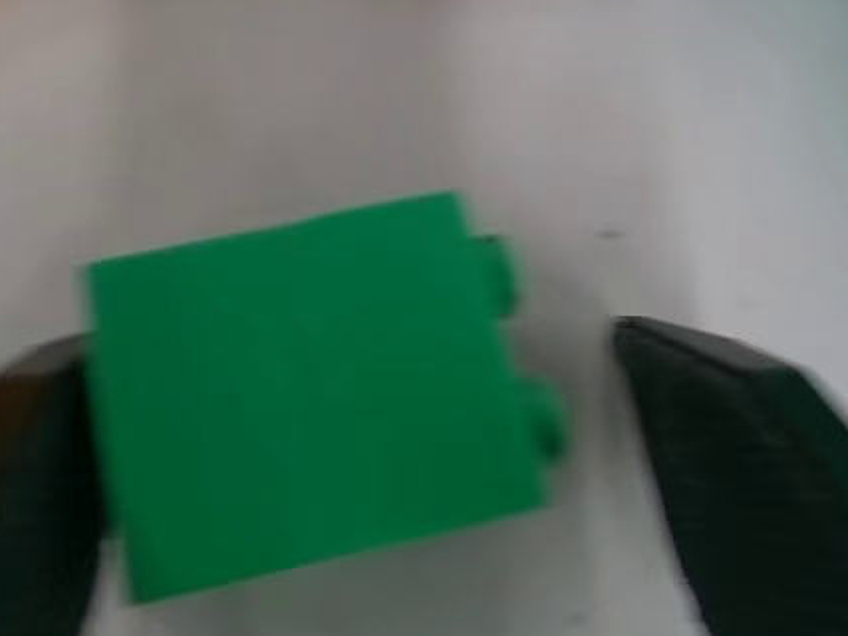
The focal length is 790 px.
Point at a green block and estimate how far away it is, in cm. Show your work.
Position in the image: (318, 386)
Edge pixels: (96, 437), (508, 352)
Apparent span = √((508 − 96)² + (437 − 352)²) = 421 px
Real span ≈ 4.4 cm
Distance from the camera = focal length × real span ÷ apparent span = 790 × 4.4 ÷ 421 = 8.3 cm
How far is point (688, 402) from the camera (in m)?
0.08
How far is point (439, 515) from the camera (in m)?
0.08
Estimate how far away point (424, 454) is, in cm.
8.0
